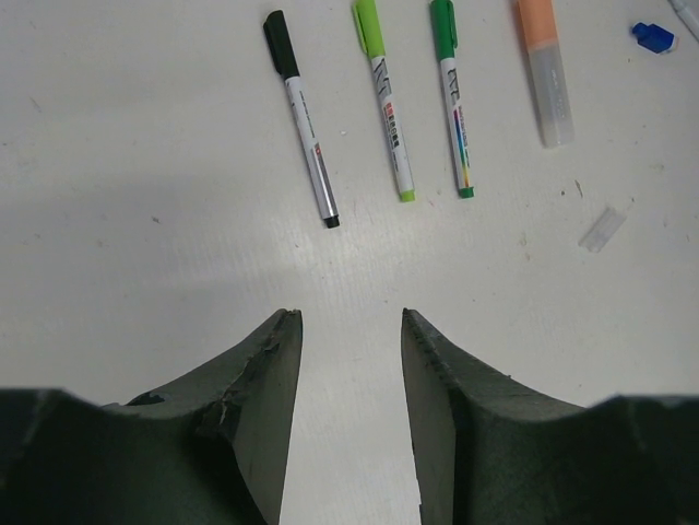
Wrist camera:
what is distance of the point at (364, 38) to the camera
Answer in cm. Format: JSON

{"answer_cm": 29.0}

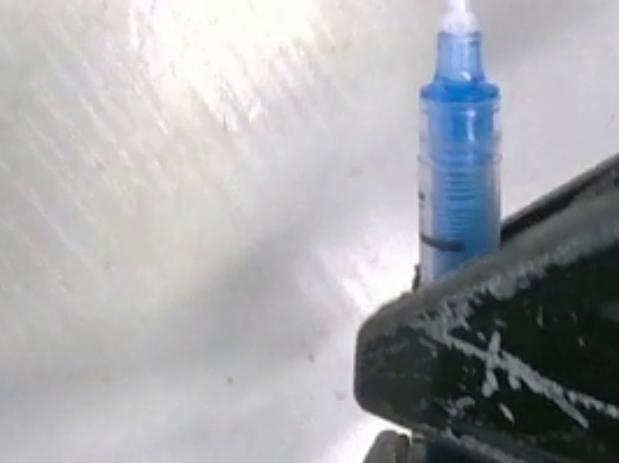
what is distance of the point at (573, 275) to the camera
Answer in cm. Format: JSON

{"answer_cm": 9.3}

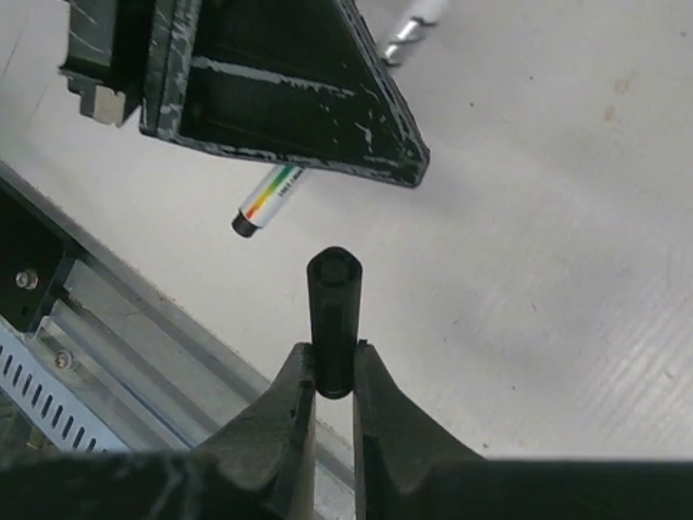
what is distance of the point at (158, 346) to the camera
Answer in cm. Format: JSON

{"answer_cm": 31.7}

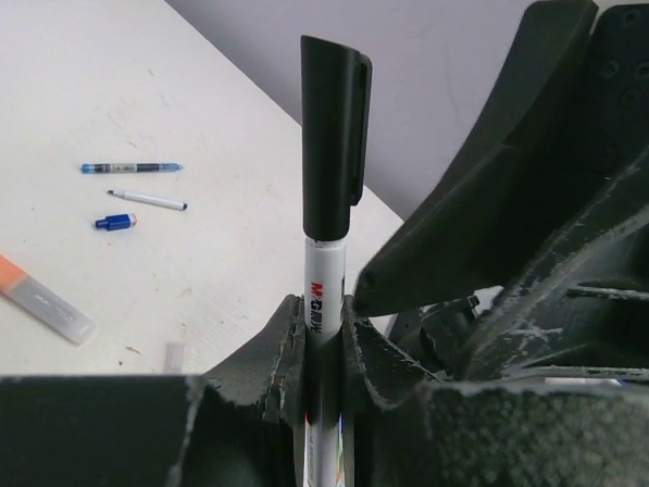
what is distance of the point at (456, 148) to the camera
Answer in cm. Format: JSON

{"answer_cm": 71.8}

